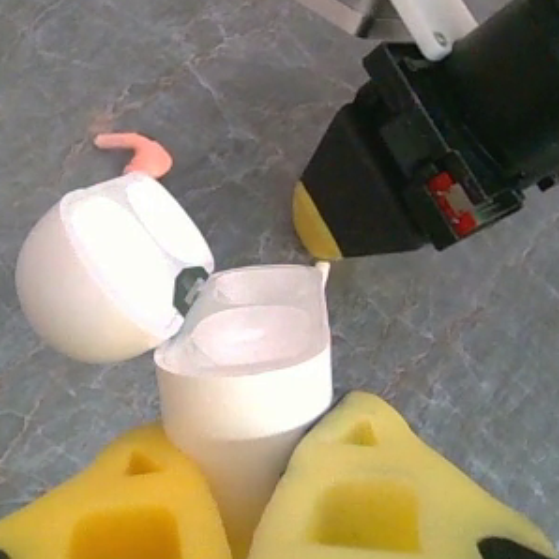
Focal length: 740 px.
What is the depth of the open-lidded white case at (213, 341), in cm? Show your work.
Actual size ~ 3.9 cm
Edge pixels: (79, 189), (298, 438)
Size in the image = sqrt((298 - 79)**2 + (438 - 189)**2) = 332 px
Distance from the camera = focal length * actual size / size in the image = 740 * 3.9 / 332 = 8.7 cm
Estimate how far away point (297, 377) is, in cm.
8.1
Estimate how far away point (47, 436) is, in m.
0.238
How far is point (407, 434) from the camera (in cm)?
7.9
